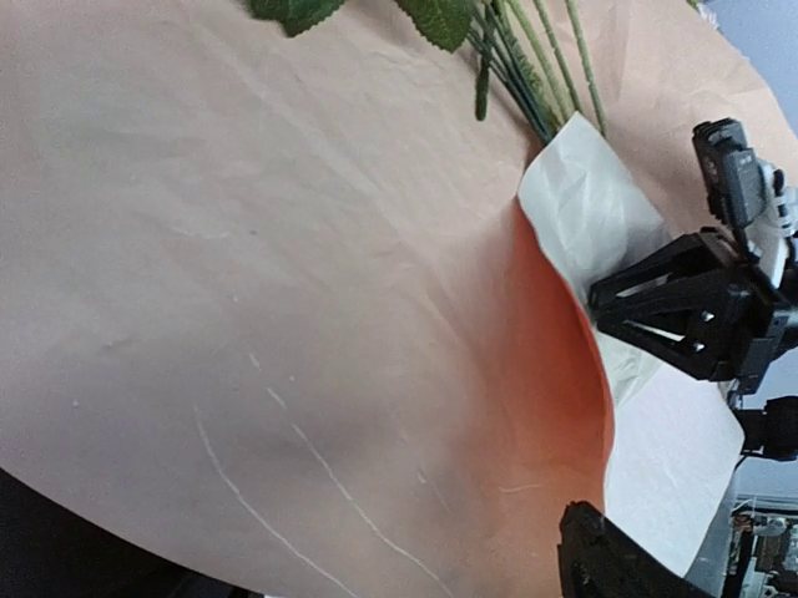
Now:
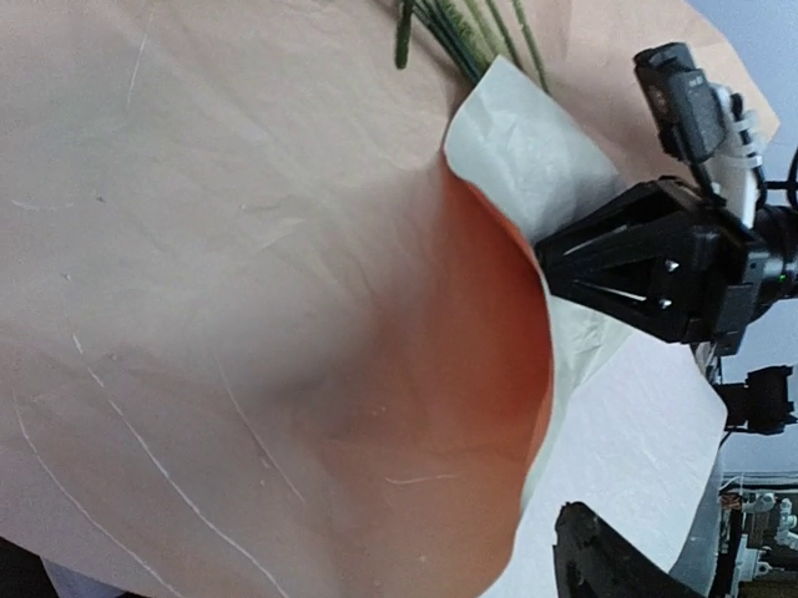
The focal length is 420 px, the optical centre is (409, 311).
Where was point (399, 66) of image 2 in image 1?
[479, 118]
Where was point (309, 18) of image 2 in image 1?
[405, 70]
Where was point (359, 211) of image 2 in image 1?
[450, 257]
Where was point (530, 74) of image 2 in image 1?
[586, 117]
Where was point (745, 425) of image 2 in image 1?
[760, 450]
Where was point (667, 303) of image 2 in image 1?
[700, 346]
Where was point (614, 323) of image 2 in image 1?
[650, 357]
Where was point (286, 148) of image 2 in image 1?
[392, 200]
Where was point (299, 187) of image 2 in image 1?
[404, 236]
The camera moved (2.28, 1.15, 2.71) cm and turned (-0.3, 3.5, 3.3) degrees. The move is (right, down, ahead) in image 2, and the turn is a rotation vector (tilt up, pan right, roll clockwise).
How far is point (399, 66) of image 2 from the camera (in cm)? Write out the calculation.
Match in image 1: (479, 118)
Lens distortion: too large to triangulate
Estimated depth: about 17.2 cm
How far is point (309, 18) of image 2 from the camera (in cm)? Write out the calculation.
Match in image 1: (405, 70)
Lens distortion: too large to triangulate
Estimated depth: about 14.2 cm
